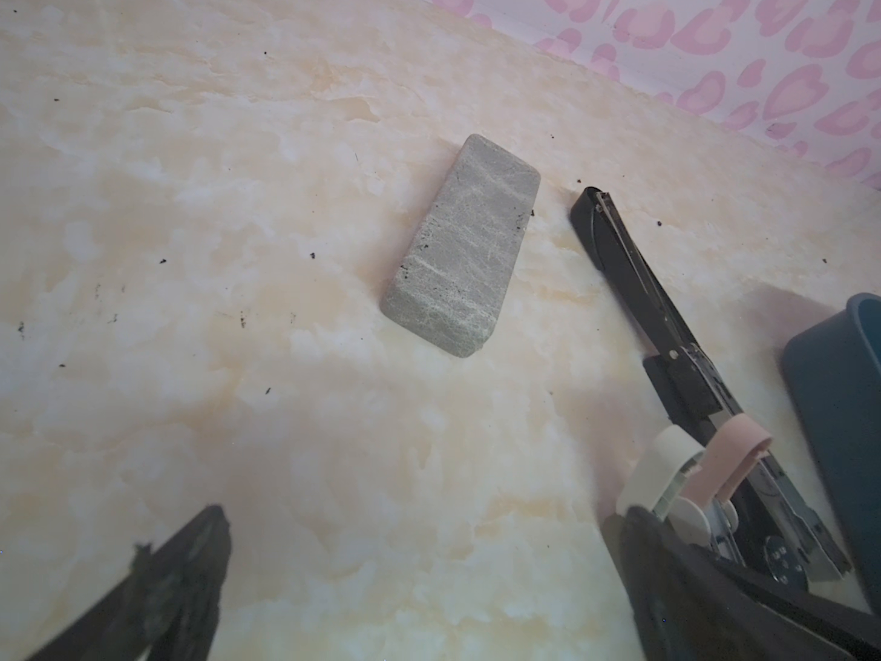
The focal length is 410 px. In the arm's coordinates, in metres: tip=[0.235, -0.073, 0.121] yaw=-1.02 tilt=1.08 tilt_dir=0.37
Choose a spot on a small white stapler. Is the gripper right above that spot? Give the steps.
Small white stapler: pixel (657, 469)
Where the gripper would land: (335, 557)
Error right in the image: about 0.144 m
Error up in the image: about 0.032 m
Image right, in the arm's axes = (cos(yaw), sin(yaw)) = (cos(-1.02), sin(-1.02)) = (0.523, -0.852)
Image up, in the arm's axes = (-sin(yaw), cos(yaw)) = (0.852, 0.523)
Move = error right * image right + error up * image up = 0.144 * (0.523, -0.852) + 0.032 * (0.852, 0.523) = (0.103, -0.106) m
Goal = tip + move = (0.235, -0.073) + (0.103, -0.106) = (0.338, -0.179) m
Distance to move = sqrt(0.103^2 + (-0.106)^2) = 0.148 m
Lined up (within 0.02 m)? 0.148 >= 0.02, so no
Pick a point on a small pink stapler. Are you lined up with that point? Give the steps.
Small pink stapler: pixel (731, 443)
Where the gripper would land: (335, 557)
Error right in the image: about 0.191 m
Error up in the image: about 0.045 m
Image right, in the arm's axes = (cos(yaw), sin(yaw)) = (cos(-1.02), sin(-1.02)) = (0.523, -0.852)
Image up, in the arm's axes = (-sin(yaw), cos(yaw)) = (0.852, 0.523)
Move = error right * image right + error up * image up = 0.191 * (0.523, -0.852) + 0.045 * (0.852, 0.523) = (0.138, -0.139) m
Goal = tip + move = (0.235, -0.073) + (0.138, -0.139) = (0.373, -0.212) m
Distance to move = sqrt(0.138^2 + (-0.139)^2) = 0.196 m
Lined up (within 0.02 m)? 0.196 >= 0.02, so no
